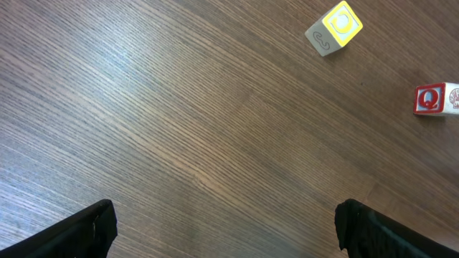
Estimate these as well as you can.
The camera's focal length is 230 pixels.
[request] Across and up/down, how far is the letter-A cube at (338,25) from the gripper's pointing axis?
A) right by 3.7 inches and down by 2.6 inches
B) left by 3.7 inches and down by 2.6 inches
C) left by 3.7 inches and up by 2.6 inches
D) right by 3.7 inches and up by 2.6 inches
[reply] D)
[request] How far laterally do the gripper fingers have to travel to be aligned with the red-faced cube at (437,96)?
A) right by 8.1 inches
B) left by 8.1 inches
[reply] A)
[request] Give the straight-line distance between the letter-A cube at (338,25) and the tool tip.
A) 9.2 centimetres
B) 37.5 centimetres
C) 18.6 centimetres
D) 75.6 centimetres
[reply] C)
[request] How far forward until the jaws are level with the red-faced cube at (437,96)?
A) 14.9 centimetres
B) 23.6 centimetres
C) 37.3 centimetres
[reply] A)
